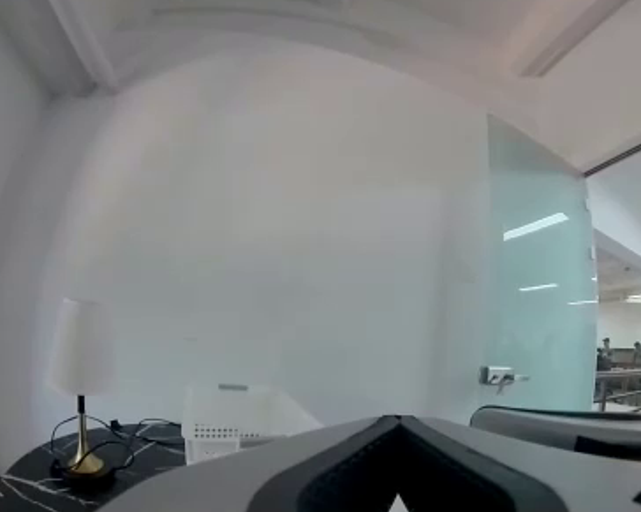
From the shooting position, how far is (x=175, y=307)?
941mm

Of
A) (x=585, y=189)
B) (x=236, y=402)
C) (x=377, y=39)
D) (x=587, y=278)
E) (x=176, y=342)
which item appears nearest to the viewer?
(x=236, y=402)

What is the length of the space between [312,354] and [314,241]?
0.42m

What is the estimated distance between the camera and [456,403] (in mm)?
908

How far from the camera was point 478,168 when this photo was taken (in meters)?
1.15

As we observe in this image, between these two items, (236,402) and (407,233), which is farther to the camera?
(407,233)

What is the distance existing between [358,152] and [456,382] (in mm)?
1095

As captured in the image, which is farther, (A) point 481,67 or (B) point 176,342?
(A) point 481,67

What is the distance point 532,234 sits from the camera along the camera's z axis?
1.03 meters

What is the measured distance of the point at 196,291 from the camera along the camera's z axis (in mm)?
958

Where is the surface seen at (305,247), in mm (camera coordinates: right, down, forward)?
(-57, -33, 1023)

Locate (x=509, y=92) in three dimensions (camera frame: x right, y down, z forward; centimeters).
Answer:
(141.4, -139.2, 162.7)

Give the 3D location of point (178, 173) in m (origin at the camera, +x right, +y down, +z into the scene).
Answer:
(-0.576, -0.332, 1.060)

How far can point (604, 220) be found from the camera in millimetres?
1416

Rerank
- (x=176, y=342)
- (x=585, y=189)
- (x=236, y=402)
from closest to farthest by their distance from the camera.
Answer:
(x=236, y=402)
(x=176, y=342)
(x=585, y=189)

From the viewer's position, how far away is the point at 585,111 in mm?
1261

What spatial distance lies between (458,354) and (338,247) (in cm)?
67.6

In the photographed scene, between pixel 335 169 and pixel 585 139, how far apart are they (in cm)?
185.0

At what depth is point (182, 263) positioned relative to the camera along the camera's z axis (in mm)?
979

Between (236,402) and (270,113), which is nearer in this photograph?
(236,402)

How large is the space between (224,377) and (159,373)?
244mm

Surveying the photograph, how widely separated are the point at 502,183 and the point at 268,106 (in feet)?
3.78

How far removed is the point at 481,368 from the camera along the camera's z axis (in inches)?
33.77
